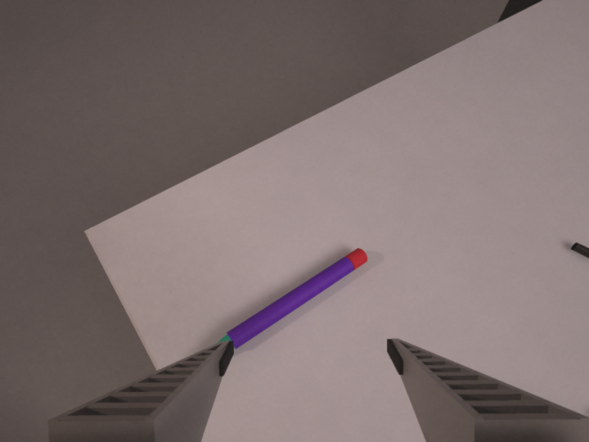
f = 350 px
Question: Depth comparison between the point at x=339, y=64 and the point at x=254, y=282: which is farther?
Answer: the point at x=339, y=64

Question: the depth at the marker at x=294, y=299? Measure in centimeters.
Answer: 22 centimetres

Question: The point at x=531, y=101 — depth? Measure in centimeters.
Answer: 35 centimetres

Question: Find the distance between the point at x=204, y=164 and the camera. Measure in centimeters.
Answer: 145 centimetres

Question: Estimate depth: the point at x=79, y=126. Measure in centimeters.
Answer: 154 centimetres

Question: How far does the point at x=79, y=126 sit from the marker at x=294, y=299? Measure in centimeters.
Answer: 170 centimetres

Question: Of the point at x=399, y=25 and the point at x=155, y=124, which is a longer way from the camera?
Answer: the point at x=399, y=25

